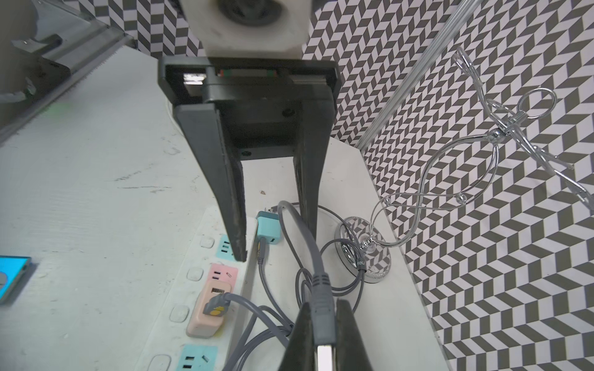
Suppose the frame gets spun around a half turn. Would the teal charger then be to the right or left of the white power strip? Left.
Which edge should a side-to-side scan start from, left or right, if the teal charger is meant to come ahead of the white power strip? Right.
Stretching a string straight from the camera to each, which of the white power strip or the teal charger needs less string? The white power strip.
Does the white power strip fail to be nearer the camera than the teal charger? No.
